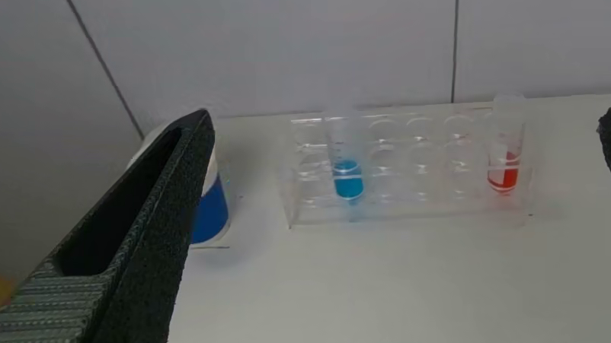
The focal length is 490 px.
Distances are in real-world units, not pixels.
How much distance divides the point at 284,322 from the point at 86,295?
387 mm

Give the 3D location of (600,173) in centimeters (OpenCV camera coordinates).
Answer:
(31.7, 0.3, 49.1)

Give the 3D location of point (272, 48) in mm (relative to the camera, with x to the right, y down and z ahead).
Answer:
(-37, -144, 574)

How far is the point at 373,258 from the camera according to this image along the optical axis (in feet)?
1.55

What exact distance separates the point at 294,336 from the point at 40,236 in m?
0.70

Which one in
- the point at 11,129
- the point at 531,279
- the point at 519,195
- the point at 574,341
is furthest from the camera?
the point at 11,129

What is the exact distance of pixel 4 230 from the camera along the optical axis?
955mm

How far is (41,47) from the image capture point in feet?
2.01

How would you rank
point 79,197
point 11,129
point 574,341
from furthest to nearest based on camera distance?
point 79,197
point 11,129
point 574,341

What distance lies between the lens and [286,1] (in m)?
0.53

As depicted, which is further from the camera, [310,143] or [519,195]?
[310,143]

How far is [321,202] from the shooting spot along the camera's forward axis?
20.63 inches

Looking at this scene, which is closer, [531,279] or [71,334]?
[71,334]

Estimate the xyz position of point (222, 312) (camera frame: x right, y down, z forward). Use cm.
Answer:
(-7.3, 12.6, 46.6)

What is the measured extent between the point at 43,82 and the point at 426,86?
0.48 meters

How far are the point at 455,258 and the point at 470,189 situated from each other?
0.08 m

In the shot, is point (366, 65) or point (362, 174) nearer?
point (362, 174)

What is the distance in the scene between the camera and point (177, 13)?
0.55m

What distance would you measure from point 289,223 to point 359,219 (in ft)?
0.24

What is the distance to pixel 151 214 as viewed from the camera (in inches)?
3.54

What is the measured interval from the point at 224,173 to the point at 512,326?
35.6cm

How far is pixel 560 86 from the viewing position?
577 millimetres

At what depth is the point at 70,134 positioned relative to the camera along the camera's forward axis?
732mm
